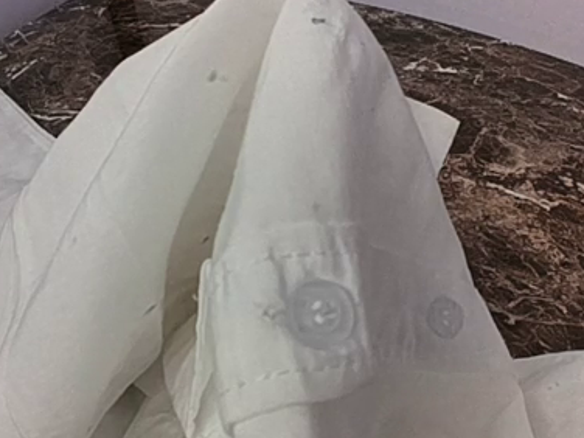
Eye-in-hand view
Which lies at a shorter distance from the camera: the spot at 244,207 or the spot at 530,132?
The spot at 244,207 is closest.
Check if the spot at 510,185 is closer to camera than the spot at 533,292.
No.
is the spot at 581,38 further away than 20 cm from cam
Yes.
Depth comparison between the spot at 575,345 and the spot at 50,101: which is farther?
It would be the spot at 50,101.
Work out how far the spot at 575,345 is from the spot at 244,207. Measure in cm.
20.4 cm
